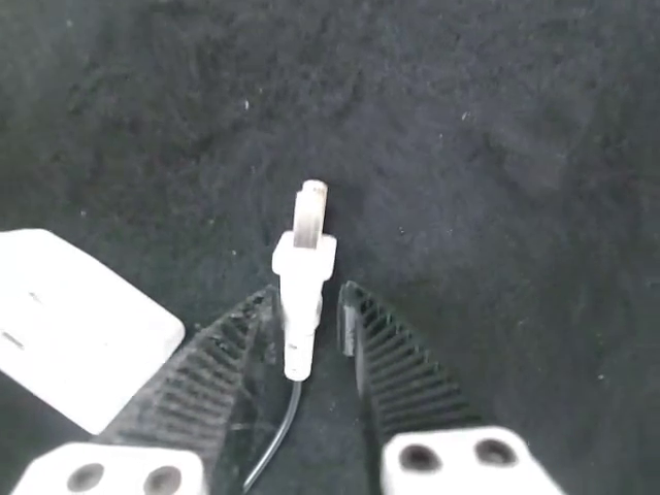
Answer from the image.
Which is closer to where the photo was taken from, pixel (463, 286) or pixel (427, 411)? pixel (427, 411)
What depth does the camera see pixel (229, 467) at in millimetres? Just the number. 80
Let me know the depth of the plug at (303, 284). Use millimetres. Just the number. 111
How far does the camera sit from pixel (204, 65) in millimetres? Just the number. 123
Depth of pixel (519, 395) from the viewer in millimetres? Just the number. 139
If I'm looking through this camera, how far away is pixel (653, 180) in millimetres? Just the number. 133
